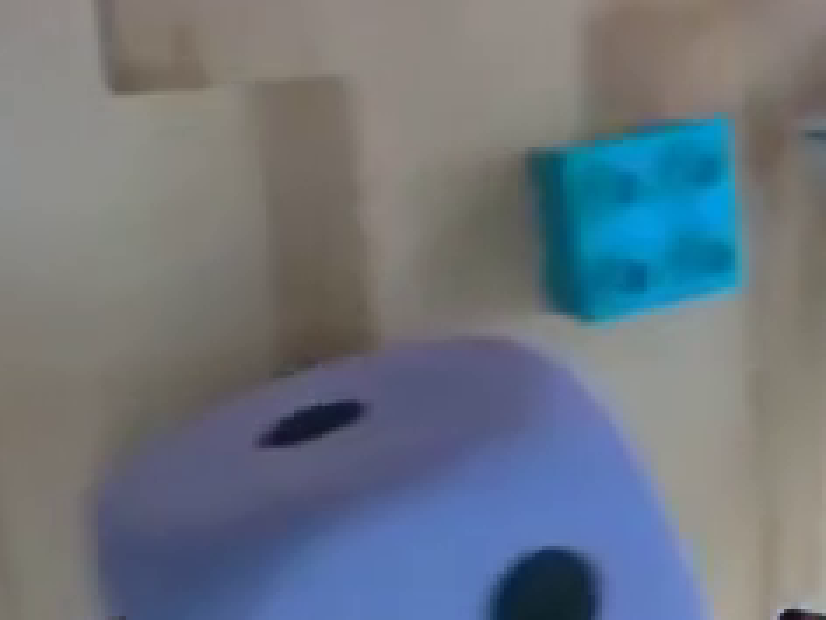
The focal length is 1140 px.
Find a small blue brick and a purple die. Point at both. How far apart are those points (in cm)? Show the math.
Small blue brick: at (638, 187), depth ≈ 20.2 cm
Purple die: at (404, 590), depth ≈ 14.7 cm
Gap in the image plane ≈ 7.9 cm
Depth gap = 20.2 - 14.7 = 5.5 cm
Distance = sqrt(gap in the image plane^2 + depth gap^2) = sqrt(7.9^2 + 5.5^2) = 9.6 cm
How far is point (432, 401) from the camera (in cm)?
16.8
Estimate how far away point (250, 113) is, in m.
0.204
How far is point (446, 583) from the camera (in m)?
0.148
